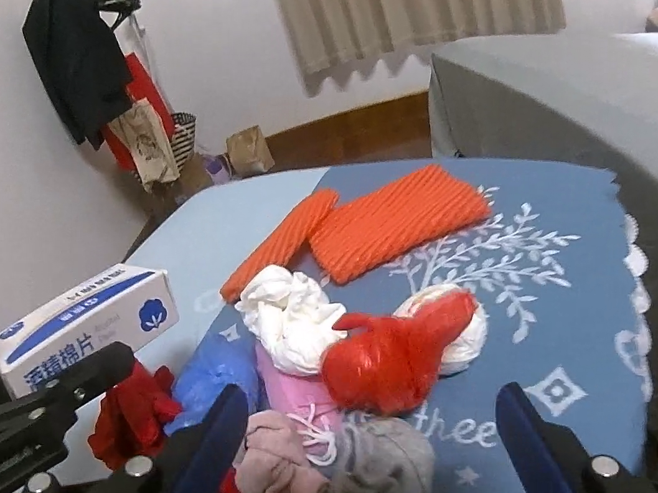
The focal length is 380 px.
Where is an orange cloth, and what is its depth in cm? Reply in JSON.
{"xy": [425, 205], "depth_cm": 31.4}
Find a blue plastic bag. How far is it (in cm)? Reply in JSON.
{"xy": [221, 363], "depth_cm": 21.5}
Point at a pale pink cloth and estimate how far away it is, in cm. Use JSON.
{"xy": [276, 478], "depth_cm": 16.0}
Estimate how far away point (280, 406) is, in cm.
20.8
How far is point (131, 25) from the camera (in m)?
1.30
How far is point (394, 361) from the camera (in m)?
0.18
